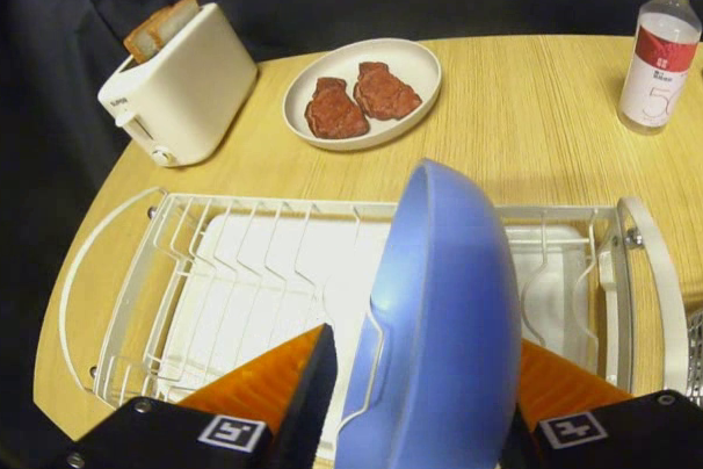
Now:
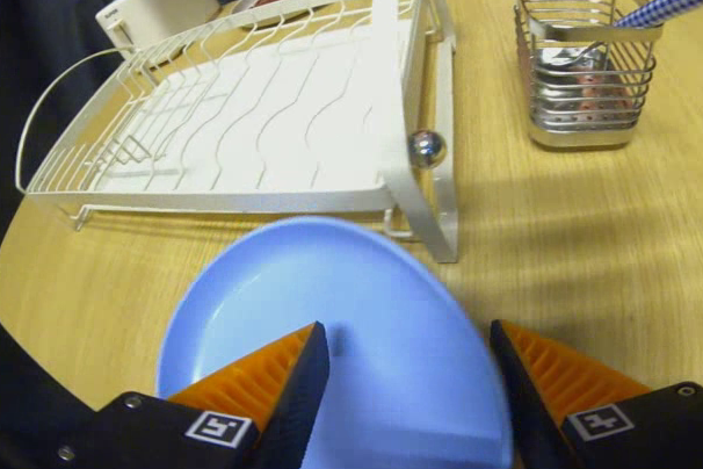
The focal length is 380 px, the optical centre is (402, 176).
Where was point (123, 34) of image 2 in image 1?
[140, 128]
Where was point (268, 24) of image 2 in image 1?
[348, 151]
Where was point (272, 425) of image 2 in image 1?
on the gripper
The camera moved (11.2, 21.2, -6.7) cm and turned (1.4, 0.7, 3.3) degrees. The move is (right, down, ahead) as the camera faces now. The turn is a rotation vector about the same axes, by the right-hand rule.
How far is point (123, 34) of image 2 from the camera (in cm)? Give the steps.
In image 1: (140, 128)
Lens distortion: too large to triangulate
Estimated depth: about 41.5 cm
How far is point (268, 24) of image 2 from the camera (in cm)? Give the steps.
In image 1: (348, 151)
Lens distortion: too large to triangulate
Estimated depth: about 43.9 cm
